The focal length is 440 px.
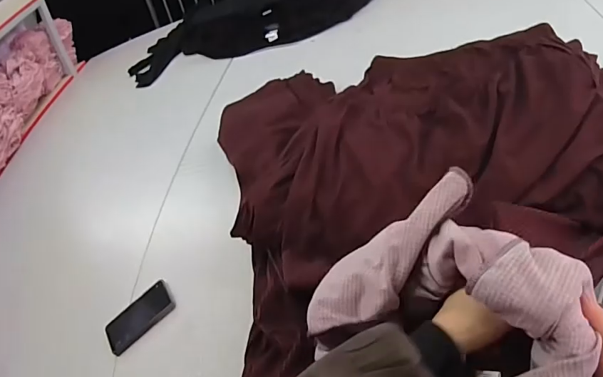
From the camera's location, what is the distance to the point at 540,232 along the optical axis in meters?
0.393

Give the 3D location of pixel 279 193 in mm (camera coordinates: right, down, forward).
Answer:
(-32, 7, 634)

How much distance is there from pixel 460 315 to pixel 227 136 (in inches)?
27.84

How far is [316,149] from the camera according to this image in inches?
25.62

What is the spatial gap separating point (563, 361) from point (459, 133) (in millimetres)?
408

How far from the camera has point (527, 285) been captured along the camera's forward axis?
0.290 m

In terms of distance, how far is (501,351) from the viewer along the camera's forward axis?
0.406 meters

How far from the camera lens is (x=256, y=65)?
1400mm

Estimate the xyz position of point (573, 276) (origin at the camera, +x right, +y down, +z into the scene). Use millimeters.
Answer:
(210, 70, 291)

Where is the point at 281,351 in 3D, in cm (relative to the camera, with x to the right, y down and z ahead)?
(-3.2, 18.8, 49.6)

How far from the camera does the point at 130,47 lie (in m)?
2.203

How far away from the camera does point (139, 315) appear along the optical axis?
0.761 meters

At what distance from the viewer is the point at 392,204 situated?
56.8 centimetres

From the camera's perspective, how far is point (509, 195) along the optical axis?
0.509m
